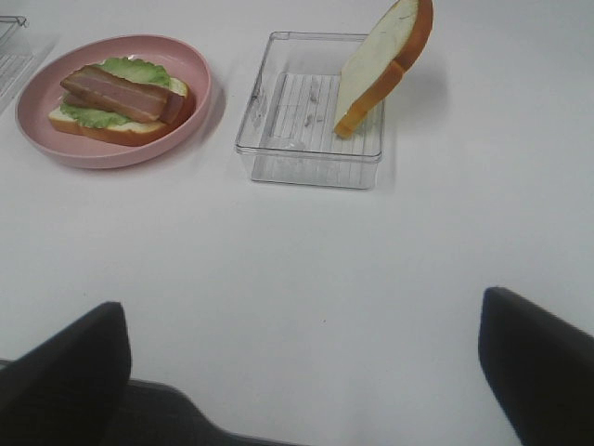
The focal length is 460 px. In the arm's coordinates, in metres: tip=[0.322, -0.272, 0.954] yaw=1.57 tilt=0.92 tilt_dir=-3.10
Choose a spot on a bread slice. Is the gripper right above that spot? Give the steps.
Bread slice: at (372, 72)
Spot straight below the gripper: (308, 430)
Offset right in the picture ≈ 0.068 m
Offset up in the picture ≈ 0.298 m
Picture right, in the arm's axes = (cos(yaw), sin(yaw)) = (cos(1.57), sin(1.57)) = (0.001, 1.000)
Picture up, in the arm's axes = (-sin(yaw), cos(yaw)) = (-1.000, 0.001)
Move = offset right * picture right + offset up * picture up = 0.068 * (0.001, 1.000) + 0.298 * (-1.000, 0.001) = (-0.298, 0.068) m
Goal = tip + move = (0.322, -0.272) + (-0.298, 0.068) = (0.024, -0.204) m
Length of the move = sqrt((-0.298)^2 + 0.068^2) = 0.306 m
Lined up (within 0.02 m)? 0.306 >= 0.02, so no
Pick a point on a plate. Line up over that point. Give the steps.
Plate: at (75, 150)
Spot straight below the gripper: (308, 430)
Offset right in the picture ≈ -0.232 m
Offset up in the picture ≈ 0.266 m
Picture right, in the arm's axes = (cos(yaw), sin(yaw)) = (cos(1.57), sin(1.57)) = (0.001, 1.000)
Picture up, in the arm's axes = (-sin(yaw), cos(yaw)) = (-1.000, 0.001)
Move = offset right * picture right + offset up * picture up = -0.232 * (0.001, 1.000) + 0.266 * (-1.000, 0.001) = (-0.266, -0.232) m
Goal = tip + move = (0.322, -0.272) + (-0.266, -0.232) = (0.056, -0.504) m
Length of the move = sqrt((-0.266)^2 + (-0.232)^2) = 0.353 m
Lined up before the move (within 0.02 m)? 0.353 >= 0.02, so no
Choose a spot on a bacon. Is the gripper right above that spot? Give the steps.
Bacon: at (145, 102)
Spot straight below the gripper: (308, 430)
Offset right in the picture ≈ -0.157 m
Offset up in the picture ≈ 0.301 m
Picture right, in the arm's axes = (cos(yaw), sin(yaw)) = (cos(1.57), sin(1.57)) = (0.001, 1.000)
Picture up, in the arm's axes = (-sin(yaw), cos(yaw)) = (-1.000, 0.001)
Move = offset right * picture right + offset up * picture up = -0.157 * (0.001, 1.000) + 0.301 * (-1.000, 0.001) = (-0.301, -0.157) m
Goal = tip + move = (0.322, -0.272) + (-0.301, -0.157) = (0.021, -0.429) m
Length of the move = sqrt((-0.301)^2 + (-0.157)^2) = 0.339 m
Lined up (within 0.02 m)? 0.339 >= 0.02, so no
